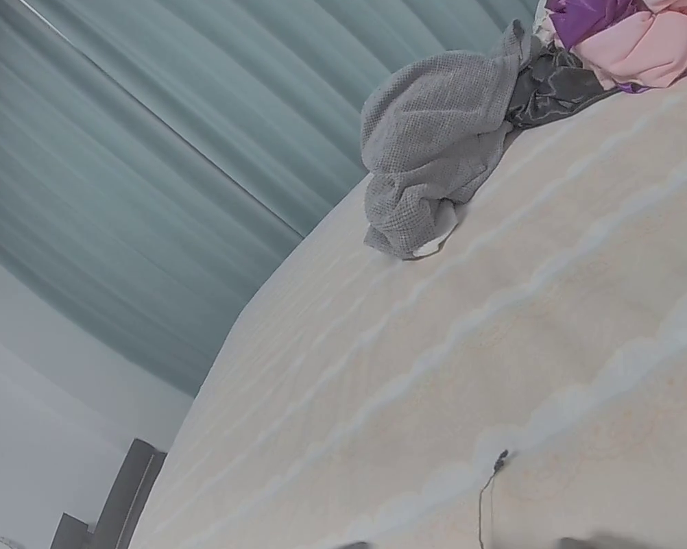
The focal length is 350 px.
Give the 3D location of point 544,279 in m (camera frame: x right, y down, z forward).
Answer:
(0.095, -0.001, 0.153)

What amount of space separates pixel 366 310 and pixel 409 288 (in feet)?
0.18

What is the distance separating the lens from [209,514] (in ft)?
1.11

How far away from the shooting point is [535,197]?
216mm

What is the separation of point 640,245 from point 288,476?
259 mm

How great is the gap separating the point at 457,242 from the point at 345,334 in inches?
5.06

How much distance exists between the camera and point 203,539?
0.31 meters

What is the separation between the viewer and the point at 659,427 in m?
0.07

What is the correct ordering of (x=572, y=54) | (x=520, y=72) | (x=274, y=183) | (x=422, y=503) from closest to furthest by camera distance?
1. (x=422, y=503)
2. (x=572, y=54)
3. (x=520, y=72)
4. (x=274, y=183)

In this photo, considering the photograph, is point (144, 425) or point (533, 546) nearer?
point (533, 546)

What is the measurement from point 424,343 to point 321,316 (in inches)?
9.34

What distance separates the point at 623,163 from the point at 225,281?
6.471ft

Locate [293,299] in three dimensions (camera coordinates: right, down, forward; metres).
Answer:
(-0.093, 0.044, 0.678)

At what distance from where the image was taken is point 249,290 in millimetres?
1972

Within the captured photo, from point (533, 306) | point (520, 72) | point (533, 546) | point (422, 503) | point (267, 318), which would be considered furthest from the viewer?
point (267, 318)

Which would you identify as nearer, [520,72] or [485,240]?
[485,240]

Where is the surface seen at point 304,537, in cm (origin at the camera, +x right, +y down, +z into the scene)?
(-3.1, 14.4, 17.2)

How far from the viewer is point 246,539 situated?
229 mm

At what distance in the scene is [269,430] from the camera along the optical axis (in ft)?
1.09

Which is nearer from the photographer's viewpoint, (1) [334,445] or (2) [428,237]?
(1) [334,445]

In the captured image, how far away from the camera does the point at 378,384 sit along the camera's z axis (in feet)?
0.70

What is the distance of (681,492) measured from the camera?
5.0 centimetres

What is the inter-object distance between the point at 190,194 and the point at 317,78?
78.9 cm
